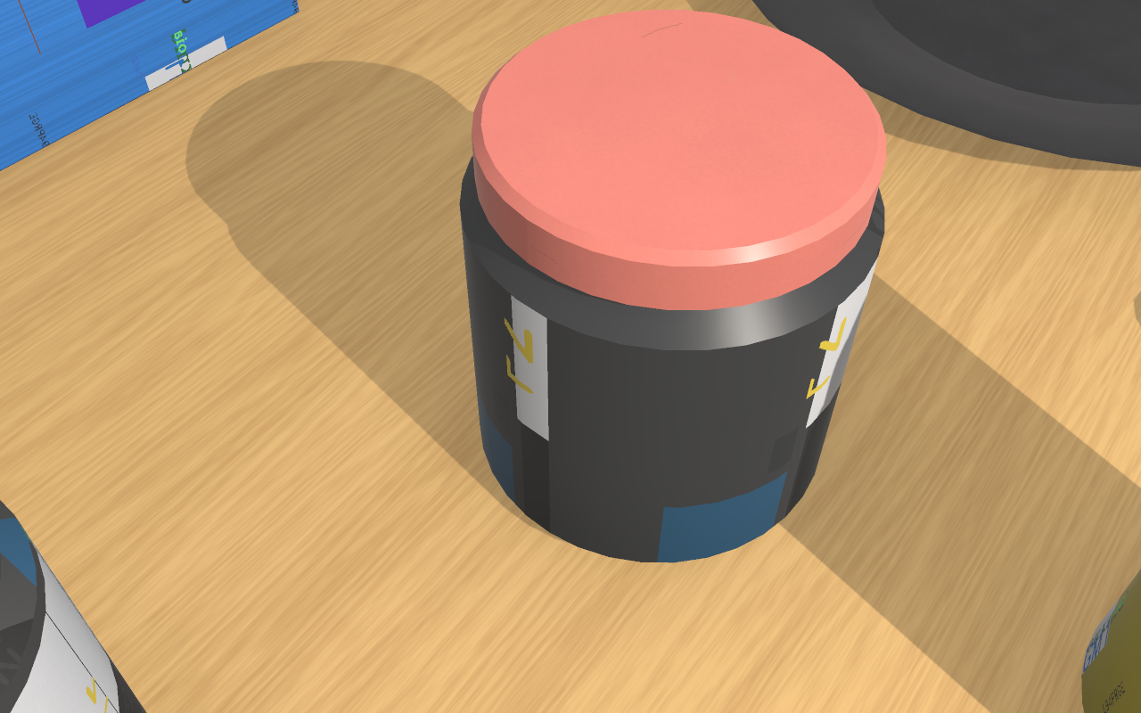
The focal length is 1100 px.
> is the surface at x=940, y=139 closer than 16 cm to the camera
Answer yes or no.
No.
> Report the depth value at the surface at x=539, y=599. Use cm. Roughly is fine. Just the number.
26
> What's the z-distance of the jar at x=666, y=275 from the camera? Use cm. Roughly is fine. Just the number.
20
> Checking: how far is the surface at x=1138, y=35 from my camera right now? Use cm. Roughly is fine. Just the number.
41
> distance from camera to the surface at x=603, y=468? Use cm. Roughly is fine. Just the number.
24
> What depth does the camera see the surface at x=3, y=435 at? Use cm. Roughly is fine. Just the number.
29
